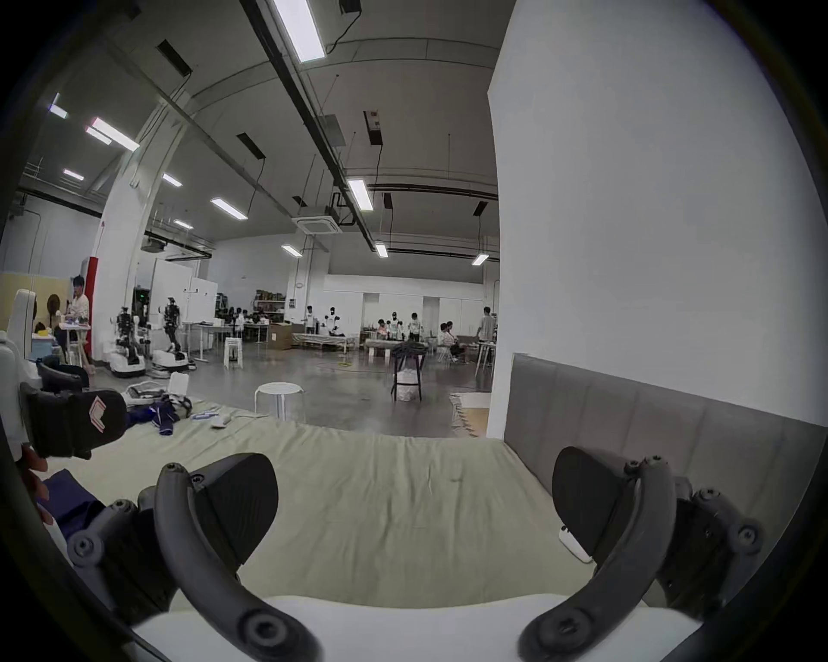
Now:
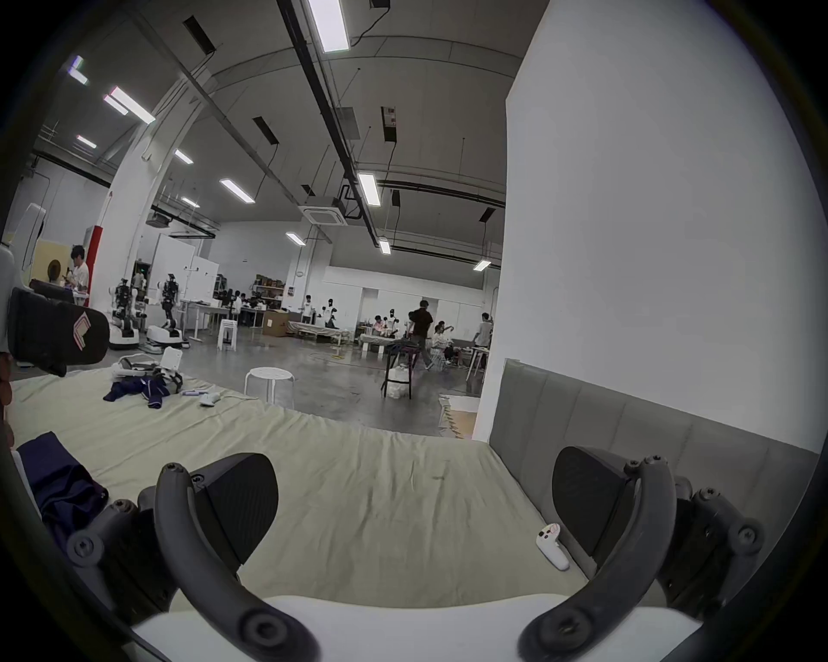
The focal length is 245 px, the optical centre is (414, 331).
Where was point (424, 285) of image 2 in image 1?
[424, 284]
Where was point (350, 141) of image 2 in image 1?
[336, 148]
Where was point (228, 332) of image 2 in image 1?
[233, 349]
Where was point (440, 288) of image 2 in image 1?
[440, 286]
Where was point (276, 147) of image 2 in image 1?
[263, 161]
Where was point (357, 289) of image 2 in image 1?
[358, 295]
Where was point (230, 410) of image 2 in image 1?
[242, 430]
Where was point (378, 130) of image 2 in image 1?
[363, 135]
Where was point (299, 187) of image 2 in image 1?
[290, 199]
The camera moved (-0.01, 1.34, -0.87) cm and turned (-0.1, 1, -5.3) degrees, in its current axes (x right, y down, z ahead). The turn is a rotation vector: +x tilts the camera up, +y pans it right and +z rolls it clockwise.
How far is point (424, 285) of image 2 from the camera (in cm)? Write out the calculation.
In image 1: (424, 284)
Lens distortion: small
With the camera's turn undone = (424, 284) rotated by (0.1, -1, 5.3) degrees = (424, 285)
Shift in x = 424 - 424 = 0 px, too small to triangulate
Depth ≈ 834.5 cm
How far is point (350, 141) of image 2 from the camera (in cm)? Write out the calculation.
In image 1: (336, 148)
Lens distortion: too large to triangulate
Depth ≈ 489.5 cm
